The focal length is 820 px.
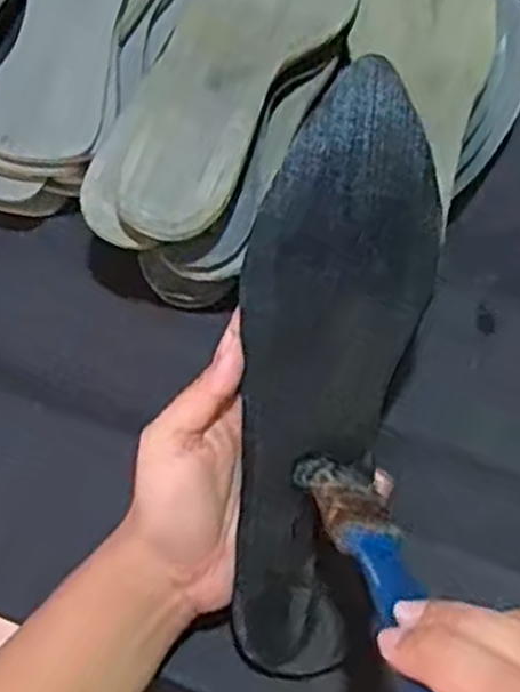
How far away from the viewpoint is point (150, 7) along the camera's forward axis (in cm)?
47.1

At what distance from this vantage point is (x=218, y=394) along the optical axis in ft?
1.135

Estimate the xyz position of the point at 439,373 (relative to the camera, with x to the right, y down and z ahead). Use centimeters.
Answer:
(8.8, 1.3, 42.3)

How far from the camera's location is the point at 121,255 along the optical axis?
17.48 inches

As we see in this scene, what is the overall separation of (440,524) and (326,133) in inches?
7.46

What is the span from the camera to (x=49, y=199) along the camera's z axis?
0.451 metres

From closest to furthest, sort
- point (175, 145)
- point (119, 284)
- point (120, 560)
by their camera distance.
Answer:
point (120, 560), point (175, 145), point (119, 284)

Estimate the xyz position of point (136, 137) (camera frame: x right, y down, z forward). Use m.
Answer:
(-0.060, -0.102, 0.390)

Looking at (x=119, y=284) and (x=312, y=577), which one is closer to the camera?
(x=312, y=577)

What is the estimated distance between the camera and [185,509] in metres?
0.339

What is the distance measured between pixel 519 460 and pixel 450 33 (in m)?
0.234

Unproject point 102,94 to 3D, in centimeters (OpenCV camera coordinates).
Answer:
(-8.5, -13.5, 42.8)

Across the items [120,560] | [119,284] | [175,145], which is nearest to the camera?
[120,560]

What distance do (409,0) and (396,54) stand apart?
3.6 centimetres

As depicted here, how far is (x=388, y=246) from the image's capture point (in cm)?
35.3

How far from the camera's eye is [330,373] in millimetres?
358

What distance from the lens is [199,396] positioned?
345mm

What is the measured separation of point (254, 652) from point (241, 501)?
0.213 ft

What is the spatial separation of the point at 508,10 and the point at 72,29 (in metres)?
0.245

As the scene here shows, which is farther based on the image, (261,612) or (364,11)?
(364,11)

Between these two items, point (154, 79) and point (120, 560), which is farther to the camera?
point (154, 79)

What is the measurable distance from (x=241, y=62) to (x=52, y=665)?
0.297 m

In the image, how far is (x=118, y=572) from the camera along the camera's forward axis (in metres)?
0.346
